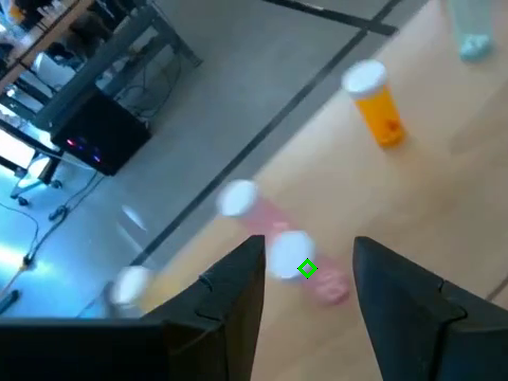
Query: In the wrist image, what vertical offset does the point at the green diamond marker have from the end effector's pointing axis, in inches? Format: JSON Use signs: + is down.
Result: {"down_in": 1.4}
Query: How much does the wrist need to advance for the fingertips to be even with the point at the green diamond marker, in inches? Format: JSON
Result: {"value_in": 1.9}
